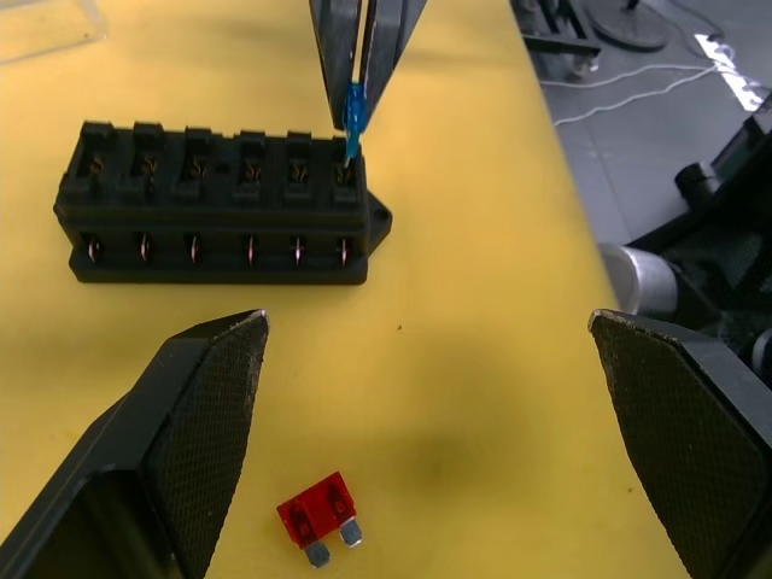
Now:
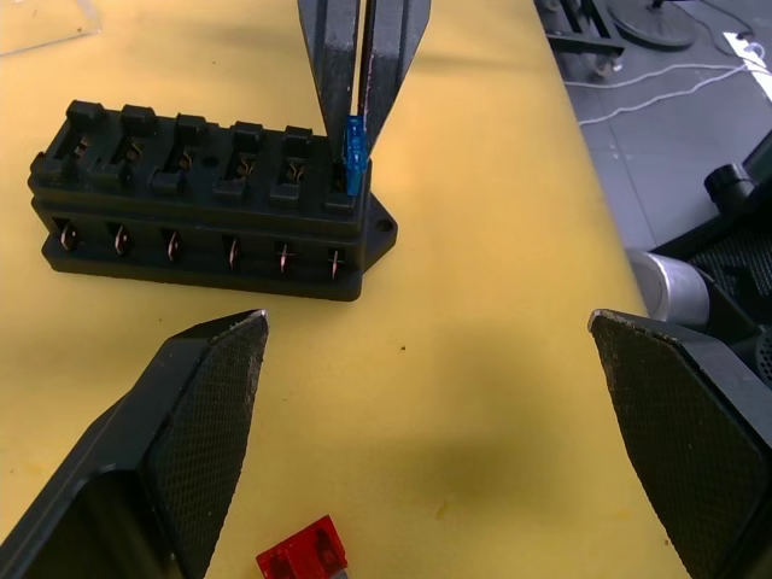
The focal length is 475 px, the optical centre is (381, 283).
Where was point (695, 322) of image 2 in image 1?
[664, 312]
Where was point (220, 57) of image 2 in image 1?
[222, 63]
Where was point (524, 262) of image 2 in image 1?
[507, 253]
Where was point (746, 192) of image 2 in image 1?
[712, 189]
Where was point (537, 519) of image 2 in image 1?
[521, 475]
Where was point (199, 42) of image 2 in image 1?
[201, 49]
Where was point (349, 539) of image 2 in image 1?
[358, 495]
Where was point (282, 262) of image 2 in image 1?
[297, 255]
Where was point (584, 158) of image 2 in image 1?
[560, 159]
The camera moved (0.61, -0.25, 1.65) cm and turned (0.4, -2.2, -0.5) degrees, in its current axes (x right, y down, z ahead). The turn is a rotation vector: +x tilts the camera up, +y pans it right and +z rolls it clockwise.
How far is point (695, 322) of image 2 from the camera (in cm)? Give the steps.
Match in image 1: (664, 312)
Lens distortion: too large to triangulate
Estimated depth ≈ 35.7 cm
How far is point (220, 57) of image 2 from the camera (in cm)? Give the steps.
Match in image 1: (222, 63)
Lens distortion: small
Without the rotation = (222, 63) rotated by (-0.4, 2.2, 0.5) degrees = (244, 68)
Disparity in x = 244 - 220 = 24 px
Pixels from centre = 244 - 381 = -137 px
Depth = (focal length · move right - pixels from centre · move ahead) / disparity = (475 · 0.61 - (-137) · 1.65) / 24 = (289.75 - (-226.05)) / 24 = 515.8 / 24 = 21.5 cm
